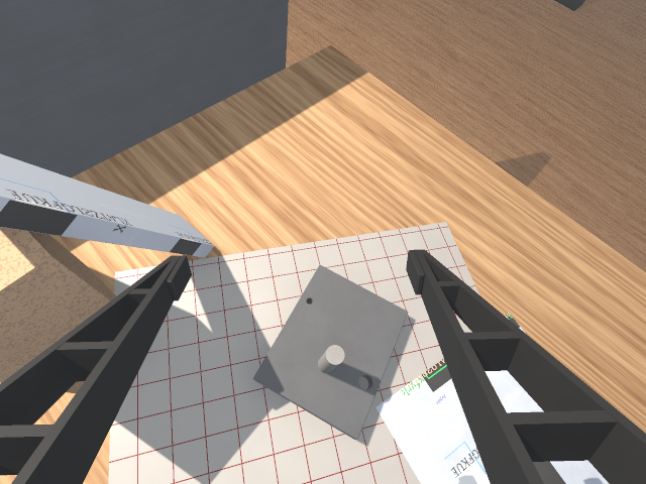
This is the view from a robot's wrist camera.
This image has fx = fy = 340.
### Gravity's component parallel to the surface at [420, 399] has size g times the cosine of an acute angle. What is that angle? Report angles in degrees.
90

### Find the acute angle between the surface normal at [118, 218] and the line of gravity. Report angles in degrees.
62

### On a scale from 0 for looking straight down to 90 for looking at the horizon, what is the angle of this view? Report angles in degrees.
29

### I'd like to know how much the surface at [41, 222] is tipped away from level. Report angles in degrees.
90

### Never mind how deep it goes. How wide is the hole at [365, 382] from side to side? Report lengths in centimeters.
1.5

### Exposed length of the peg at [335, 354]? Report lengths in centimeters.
5.8

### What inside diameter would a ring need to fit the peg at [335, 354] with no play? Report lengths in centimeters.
1.7

